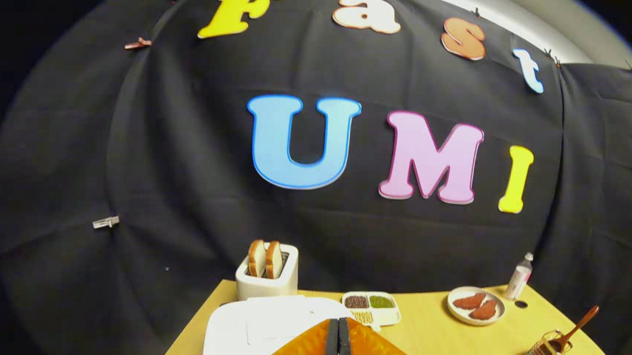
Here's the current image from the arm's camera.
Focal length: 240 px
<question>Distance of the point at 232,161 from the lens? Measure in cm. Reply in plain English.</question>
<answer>Relative to the camera, the point at 232,161 sits at a depth of 69.3 cm.</answer>
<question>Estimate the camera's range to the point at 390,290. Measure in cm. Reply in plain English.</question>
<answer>The estimated depth of the point at 390,290 from the camera is 70.8 cm.</answer>
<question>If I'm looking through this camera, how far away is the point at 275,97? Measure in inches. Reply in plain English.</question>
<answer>Along the camera's viewing axis, the point at 275,97 is 26.5 in out.</answer>
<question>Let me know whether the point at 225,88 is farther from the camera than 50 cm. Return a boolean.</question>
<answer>true</answer>
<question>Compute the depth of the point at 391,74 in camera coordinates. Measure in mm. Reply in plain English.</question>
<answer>The estimated depth of the point at 391,74 from the camera is 681 mm.</answer>
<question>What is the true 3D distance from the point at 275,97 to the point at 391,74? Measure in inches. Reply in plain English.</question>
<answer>The distance from the point at 275,97 to the point at 391,74 is 15.0 in.</answer>
